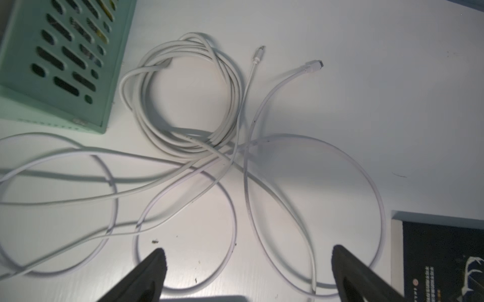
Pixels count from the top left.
Query: how far in front of the tool tip is the black book, along the approach
A) 13 cm
B) 8 cm
C) 23 cm
Result: B) 8 cm
Query: Do we move right or left to line up with the black book?
A) left
B) right
Result: B) right
